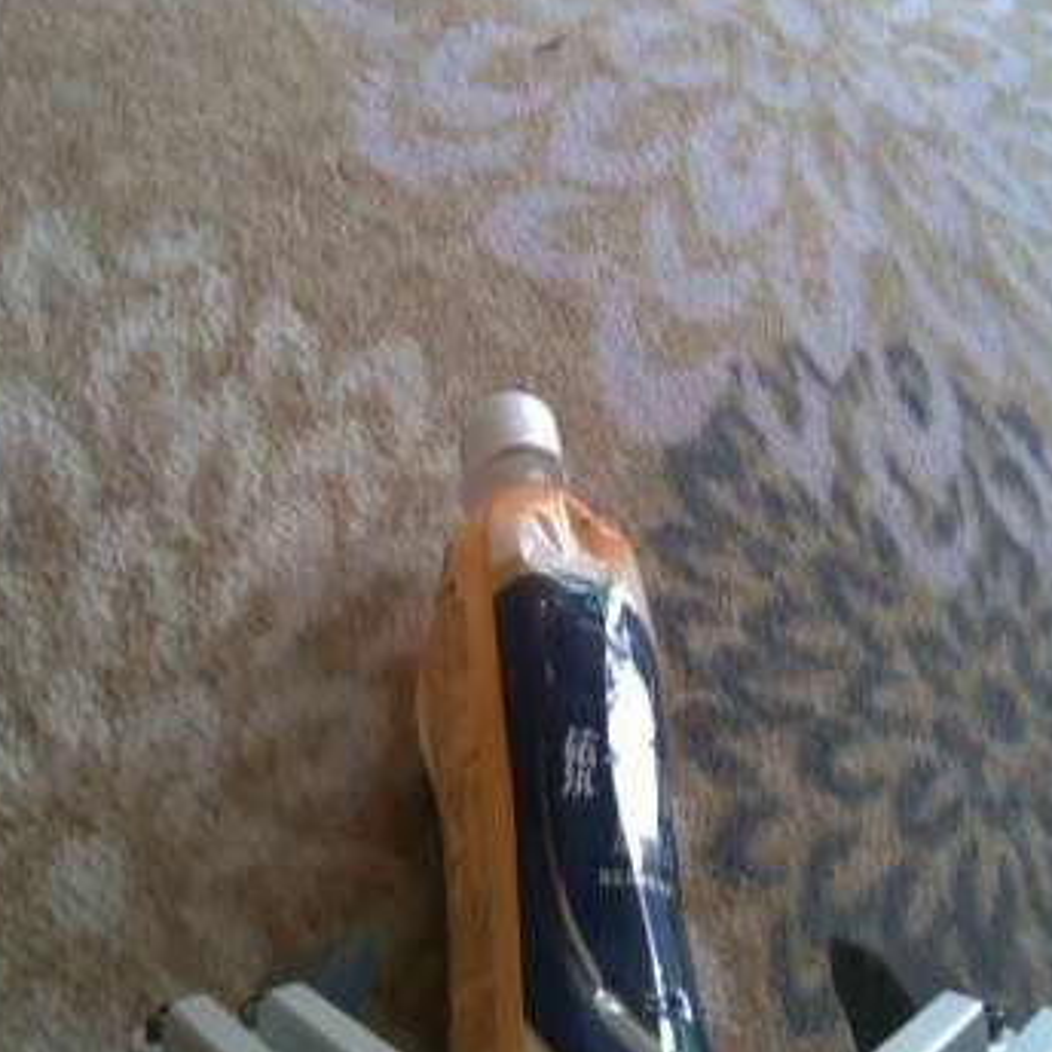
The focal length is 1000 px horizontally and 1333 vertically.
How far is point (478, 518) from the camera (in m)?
0.24
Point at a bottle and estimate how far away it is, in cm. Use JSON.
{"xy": [536, 668], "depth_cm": 21.9}
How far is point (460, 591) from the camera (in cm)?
23.4
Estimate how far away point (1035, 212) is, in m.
0.54
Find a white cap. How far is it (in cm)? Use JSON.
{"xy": [503, 423], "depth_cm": 26.9}
